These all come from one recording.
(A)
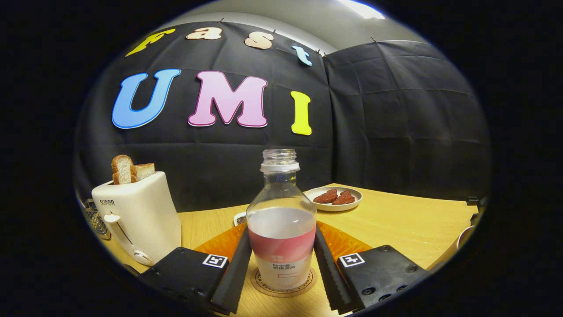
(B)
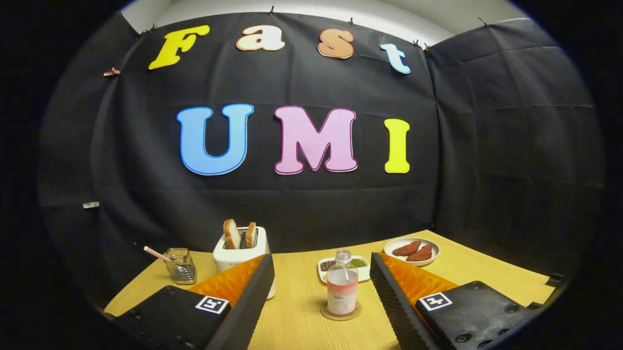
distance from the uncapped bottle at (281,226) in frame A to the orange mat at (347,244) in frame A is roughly 6 cm
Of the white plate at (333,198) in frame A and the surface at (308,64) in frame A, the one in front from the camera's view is the white plate at (333,198) in frame A.
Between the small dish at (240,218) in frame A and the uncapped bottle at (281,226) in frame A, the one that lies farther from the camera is the small dish.
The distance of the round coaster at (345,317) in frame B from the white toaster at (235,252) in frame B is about 29 cm.
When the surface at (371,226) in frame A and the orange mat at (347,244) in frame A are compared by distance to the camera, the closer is the orange mat at (347,244) in frame A.
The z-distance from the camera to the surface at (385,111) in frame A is 78 cm.
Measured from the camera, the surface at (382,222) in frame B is 89 cm away.
